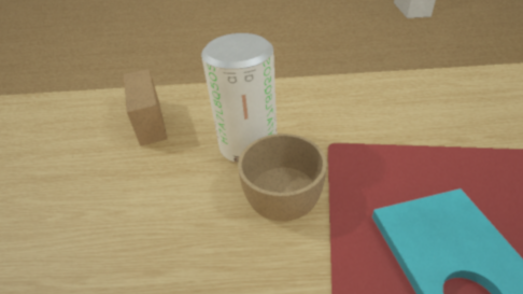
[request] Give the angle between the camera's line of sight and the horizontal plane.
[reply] 42 deg
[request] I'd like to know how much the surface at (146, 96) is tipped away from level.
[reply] 0 deg
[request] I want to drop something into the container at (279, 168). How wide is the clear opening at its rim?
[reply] 2.9 inches
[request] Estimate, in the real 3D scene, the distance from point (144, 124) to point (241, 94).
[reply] 5.5 inches
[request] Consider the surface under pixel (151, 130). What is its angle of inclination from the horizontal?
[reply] 90 deg
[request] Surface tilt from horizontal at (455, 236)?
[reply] 0 deg
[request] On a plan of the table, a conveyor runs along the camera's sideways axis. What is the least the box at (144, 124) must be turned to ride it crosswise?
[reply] 16 deg
